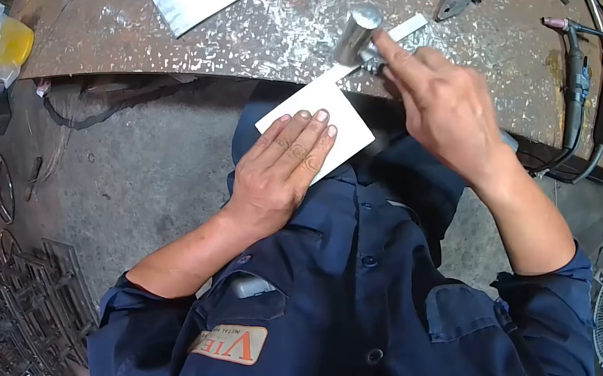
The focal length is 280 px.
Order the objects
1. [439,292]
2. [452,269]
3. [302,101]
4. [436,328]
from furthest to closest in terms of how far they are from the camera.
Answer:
[452,269]
[302,101]
[439,292]
[436,328]

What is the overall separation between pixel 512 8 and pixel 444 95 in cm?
29.4

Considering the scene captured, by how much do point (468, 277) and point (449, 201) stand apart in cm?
81.5

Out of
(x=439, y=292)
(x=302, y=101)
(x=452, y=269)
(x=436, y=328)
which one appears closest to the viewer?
(x=436, y=328)

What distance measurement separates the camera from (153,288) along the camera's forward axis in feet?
1.034

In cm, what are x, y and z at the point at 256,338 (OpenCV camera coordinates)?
(-3.9, 12.6, 20.5)

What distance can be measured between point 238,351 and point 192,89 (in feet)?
3.195

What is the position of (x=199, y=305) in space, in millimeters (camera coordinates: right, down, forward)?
(-108, 124, 258)

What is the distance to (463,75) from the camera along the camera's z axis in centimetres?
18.0

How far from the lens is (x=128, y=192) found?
1062 mm

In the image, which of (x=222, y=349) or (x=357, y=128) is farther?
(x=357, y=128)

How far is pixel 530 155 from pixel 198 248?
128.5cm

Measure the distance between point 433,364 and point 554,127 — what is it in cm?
39.4

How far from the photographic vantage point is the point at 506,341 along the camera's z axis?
161 mm

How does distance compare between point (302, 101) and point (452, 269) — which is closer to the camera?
point (302, 101)

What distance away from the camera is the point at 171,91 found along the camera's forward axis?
943 mm

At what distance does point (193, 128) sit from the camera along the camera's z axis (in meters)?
0.989

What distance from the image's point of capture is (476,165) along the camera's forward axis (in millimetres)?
205

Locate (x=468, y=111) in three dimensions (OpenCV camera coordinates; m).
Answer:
(0.132, -0.060, 0.185)

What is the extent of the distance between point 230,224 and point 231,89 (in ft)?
2.492

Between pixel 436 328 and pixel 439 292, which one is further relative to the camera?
pixel 439 292

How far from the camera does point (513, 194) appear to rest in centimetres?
20.1

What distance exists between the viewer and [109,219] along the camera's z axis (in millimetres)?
1108
